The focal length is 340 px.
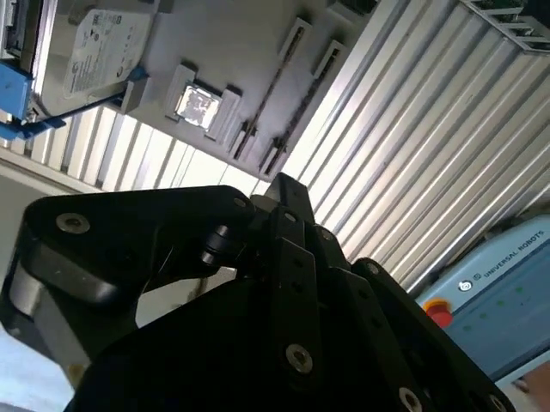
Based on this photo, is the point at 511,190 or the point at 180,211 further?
the point at 511,190

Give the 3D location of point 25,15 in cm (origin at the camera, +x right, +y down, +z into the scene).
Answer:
(-12.9, -9.8, 17.4)

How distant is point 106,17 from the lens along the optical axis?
0.224 m

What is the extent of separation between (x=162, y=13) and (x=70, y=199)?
0.922ft

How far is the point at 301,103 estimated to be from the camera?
13.19 inches

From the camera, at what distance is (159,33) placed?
0.306m

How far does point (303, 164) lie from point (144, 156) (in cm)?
17.5

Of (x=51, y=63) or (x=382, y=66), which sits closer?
(x=51, y=63)

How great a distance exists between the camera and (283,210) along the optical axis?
0.121 metres

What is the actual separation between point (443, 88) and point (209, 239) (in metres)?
0.323

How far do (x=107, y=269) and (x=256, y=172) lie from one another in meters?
0.307

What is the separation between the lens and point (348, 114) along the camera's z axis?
0.348m

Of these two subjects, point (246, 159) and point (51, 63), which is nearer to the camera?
point (51, 63)

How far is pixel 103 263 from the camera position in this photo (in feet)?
0.223

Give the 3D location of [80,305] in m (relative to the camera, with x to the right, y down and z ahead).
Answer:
(-0.039, 0.020, 0.067)

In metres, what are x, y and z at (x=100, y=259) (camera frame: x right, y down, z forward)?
(-0.035, 0.011, 0.069)

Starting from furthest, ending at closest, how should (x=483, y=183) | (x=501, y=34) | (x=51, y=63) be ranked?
1. (x=483, y=183)
2. (x=501, y=34)
3. (x=51, y=63)

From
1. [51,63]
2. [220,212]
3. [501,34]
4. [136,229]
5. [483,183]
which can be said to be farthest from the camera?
[483,183]

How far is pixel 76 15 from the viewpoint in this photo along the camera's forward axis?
7.65 inches

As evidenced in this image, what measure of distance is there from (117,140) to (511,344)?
0.573 metres

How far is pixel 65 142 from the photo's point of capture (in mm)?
366

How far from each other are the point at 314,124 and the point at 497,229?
0.848ft

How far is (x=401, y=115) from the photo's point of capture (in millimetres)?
348
